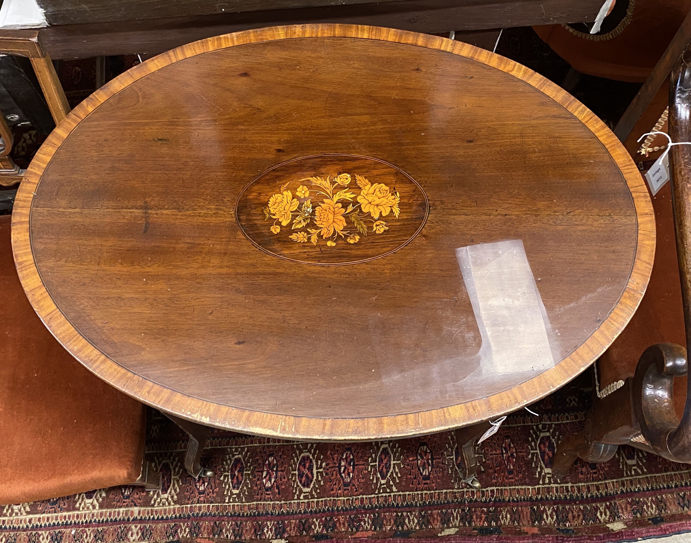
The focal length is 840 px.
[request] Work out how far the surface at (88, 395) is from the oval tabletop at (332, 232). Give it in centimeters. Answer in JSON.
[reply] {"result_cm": 44.4}
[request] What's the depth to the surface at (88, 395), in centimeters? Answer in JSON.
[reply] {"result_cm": 125.0}
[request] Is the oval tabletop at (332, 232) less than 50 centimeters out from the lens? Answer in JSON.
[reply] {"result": false}
